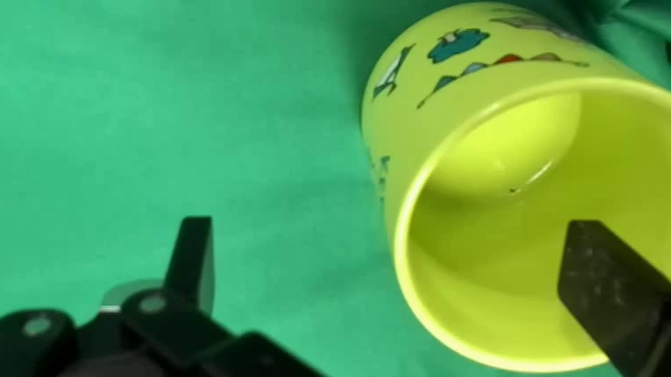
How do the yellow mug at [533, 164] and the surface at [448, 19] compare, which is closer to the camera?
surface at [448, 19]
How do the surface at [346, 308] and the surface at [38, 64] compare, which is closer to the camera?
surface at [38, 64]
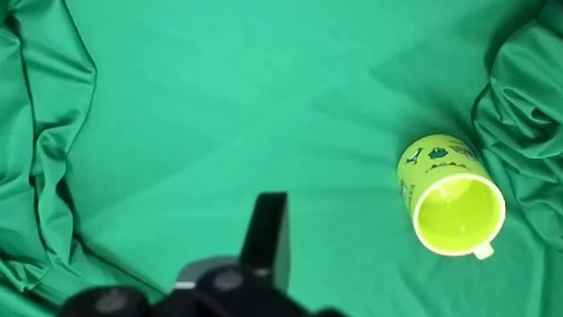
How do the surface at [388, 13] and the surface at [335, 228] compare, which is closer to the camera?
surface at [388, 13]
